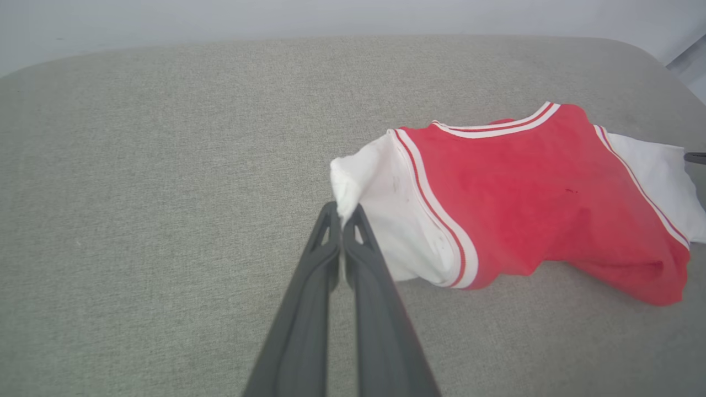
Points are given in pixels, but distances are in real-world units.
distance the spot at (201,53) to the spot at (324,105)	18.3 cm
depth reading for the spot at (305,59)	33.8 cm
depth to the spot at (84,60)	31.2 cm
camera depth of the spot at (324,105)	29.3 cm
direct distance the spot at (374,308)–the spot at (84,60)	45.7 cm
